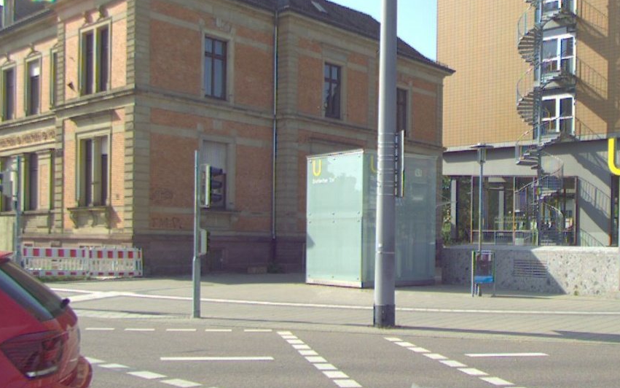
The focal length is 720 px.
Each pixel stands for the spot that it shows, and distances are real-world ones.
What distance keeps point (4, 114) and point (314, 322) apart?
27.6 m

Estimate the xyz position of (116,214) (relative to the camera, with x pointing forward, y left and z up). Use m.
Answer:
(27.35, 7.15, -0.74)

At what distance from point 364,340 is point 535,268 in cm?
1163

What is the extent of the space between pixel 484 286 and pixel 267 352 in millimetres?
14253

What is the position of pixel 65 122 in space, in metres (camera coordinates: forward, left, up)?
(30.34, 9.94, 2.75)

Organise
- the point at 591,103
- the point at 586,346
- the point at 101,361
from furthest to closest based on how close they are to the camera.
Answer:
the point at 591,103 → the point at 586,346 → the point at 101,361

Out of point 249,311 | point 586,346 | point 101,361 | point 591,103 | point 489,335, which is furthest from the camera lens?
point 591,103

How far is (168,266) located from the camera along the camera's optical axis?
27.4 meters

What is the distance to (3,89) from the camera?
36.8 meters

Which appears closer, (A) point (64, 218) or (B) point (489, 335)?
(B) point (489, 335)

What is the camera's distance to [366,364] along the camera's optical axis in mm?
9395

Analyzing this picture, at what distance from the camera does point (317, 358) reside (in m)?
9.82

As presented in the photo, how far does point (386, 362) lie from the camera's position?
375 inches

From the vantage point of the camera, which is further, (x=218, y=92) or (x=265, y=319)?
(x=218, y=92)

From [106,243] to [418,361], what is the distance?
20.3 meters

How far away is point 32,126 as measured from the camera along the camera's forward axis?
34.1 metres

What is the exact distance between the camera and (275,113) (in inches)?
1243

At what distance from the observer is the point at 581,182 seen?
43.6 metres

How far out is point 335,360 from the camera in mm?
9654

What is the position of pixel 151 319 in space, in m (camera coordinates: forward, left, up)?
(15.12, 3.28, -2.51)

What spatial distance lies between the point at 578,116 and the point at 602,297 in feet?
86.9

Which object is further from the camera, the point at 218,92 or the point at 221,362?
the point at 218,92

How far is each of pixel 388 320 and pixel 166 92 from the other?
54.1ft
